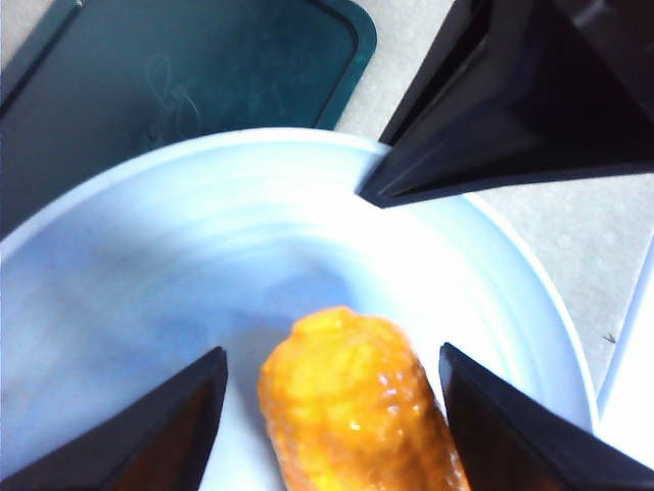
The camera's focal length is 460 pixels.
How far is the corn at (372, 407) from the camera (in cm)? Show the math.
Physical span ≈ 4.1 cm
Edge pixels: (272, 441), (431, 388)
Span in pixels = √((431 - 272)² + (441 - 388)²) = 168 px
Depth = focal length × physical span / span in pixels = 460 × 4.1 / 168 = 11.2 cm
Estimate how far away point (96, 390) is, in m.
0.143
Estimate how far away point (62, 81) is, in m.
0.255
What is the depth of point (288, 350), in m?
0.115
